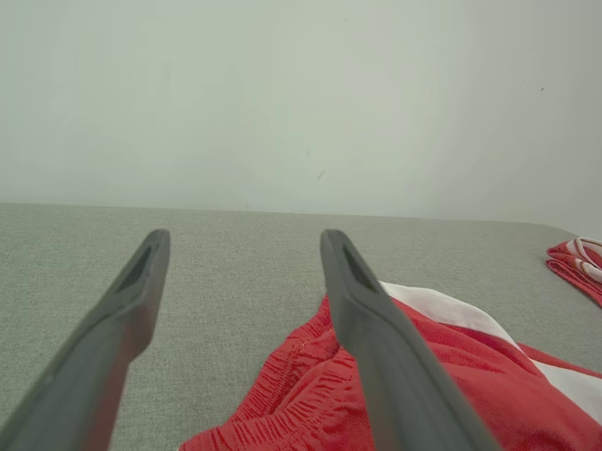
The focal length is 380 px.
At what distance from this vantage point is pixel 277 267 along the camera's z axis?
336mm

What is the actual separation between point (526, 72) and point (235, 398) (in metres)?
0.707

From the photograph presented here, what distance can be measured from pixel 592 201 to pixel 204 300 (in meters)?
0.928

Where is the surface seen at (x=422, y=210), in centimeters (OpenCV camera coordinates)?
(21.8, -2.9, 73.9)

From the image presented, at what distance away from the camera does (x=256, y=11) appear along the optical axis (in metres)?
0.476

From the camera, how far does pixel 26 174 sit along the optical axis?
18.33 inches

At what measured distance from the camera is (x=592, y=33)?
2.231 ft

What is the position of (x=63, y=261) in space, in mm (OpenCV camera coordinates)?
(-188, 29, 277)

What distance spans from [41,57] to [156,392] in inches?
17.19

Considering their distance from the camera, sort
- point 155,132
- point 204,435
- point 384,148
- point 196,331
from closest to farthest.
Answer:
point 204,435, point 196,331, point 155,132, point 384,148

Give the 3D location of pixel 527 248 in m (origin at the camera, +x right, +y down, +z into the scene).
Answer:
(0.285, 0.027, 0.533)

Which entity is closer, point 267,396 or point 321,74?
point 267,396

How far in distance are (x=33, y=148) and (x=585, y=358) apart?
2.071ft

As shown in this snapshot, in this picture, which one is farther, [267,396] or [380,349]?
[267,396]

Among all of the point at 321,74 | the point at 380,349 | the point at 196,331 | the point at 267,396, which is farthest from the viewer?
the point at 321,74

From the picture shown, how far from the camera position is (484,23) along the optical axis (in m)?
0.601

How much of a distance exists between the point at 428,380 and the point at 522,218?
0.881 m

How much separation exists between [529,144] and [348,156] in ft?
1.190

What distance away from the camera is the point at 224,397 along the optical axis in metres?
0.216

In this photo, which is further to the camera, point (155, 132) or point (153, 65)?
point (155, 132)

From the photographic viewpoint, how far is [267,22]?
48.7cm

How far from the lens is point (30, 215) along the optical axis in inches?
13.10

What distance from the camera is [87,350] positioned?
0.064m
